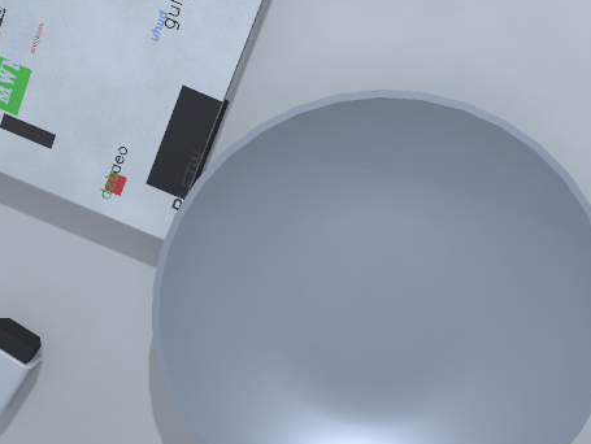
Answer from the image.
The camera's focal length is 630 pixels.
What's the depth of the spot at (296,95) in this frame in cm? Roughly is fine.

The scene depth at the spot at (296,95) is 27cm.

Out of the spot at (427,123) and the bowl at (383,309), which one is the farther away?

Of the spot at (427,123) and the bowl at (383,309), the one sitting further away is the bowl at (383,309).

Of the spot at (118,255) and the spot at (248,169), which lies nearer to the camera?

In this photo, of the spot at (118,255) and the spot at (248,169), the one closer to the camera is the spot at (248,169).

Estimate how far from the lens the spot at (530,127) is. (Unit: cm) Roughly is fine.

Along the camera's viewing axis, the spot at (530,127) is 27cm out.

